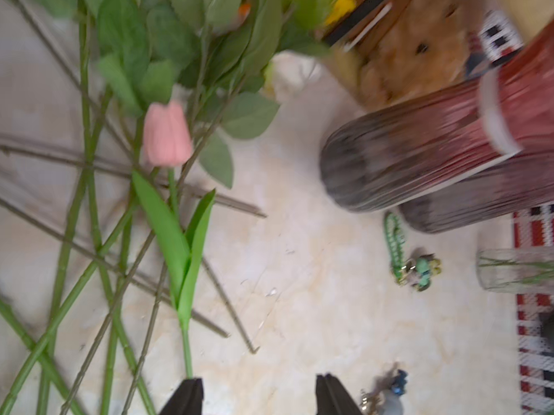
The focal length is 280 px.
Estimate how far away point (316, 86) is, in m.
0.357
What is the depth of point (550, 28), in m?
0.177
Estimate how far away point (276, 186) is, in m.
0.308
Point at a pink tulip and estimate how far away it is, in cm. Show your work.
Pixel: (168, 141)
Opposite edges: (143, 137), (188, 131)
Size in the image = sqrt((188 - 143)^2 + (137 - 131)^2) = 45 px
Real size: about 3.2 cm
Distance from the camera = focal length * real size / size in the image = 280 * 3.2 / 45 = 19.9 cm
